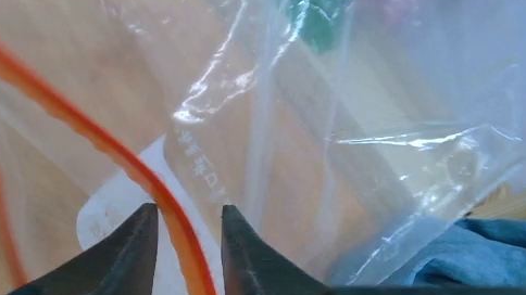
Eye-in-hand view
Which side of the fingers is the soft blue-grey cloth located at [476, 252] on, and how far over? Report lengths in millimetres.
207 millimetres right
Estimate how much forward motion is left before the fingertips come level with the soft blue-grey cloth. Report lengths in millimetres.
68 millimetres
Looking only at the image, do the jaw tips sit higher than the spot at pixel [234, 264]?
yes
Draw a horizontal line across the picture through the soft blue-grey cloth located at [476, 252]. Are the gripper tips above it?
yes
